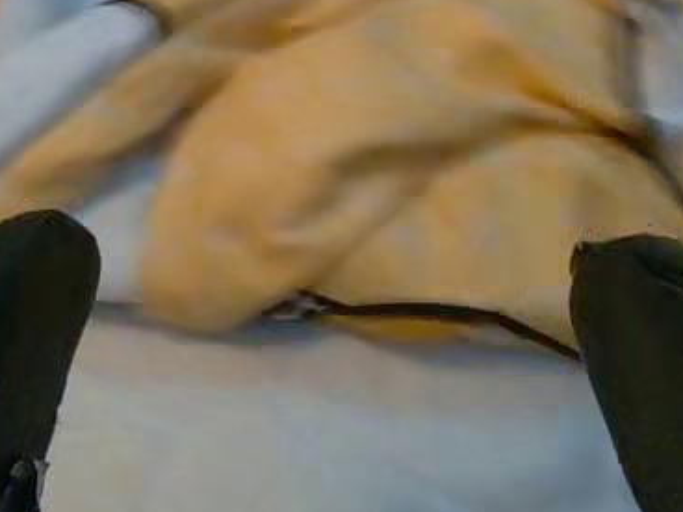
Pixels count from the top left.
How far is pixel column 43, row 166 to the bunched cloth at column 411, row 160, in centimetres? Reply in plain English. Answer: The distance from pixel column 43, row 166 to the bunched cloth at column 411, row 160 is 13.1 centimetres.
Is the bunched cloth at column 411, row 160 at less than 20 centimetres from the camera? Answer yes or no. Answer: no
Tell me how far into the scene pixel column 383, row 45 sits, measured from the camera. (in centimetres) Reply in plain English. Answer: From the lens, pixel column 383, row 45 is about 27.0 centimetres away.
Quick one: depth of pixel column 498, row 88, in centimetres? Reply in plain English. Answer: The distance between the lens and pixel column 498, row 88 is 26.6 centimetres.
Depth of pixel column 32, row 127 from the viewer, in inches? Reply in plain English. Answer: From where the picture was taken, pixel column 32, row 127 is about 10.4 inches away.
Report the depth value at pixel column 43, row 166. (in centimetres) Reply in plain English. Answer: The estimated depth of pixel column 43, row 166 from the camera is 26.6 centimetres.
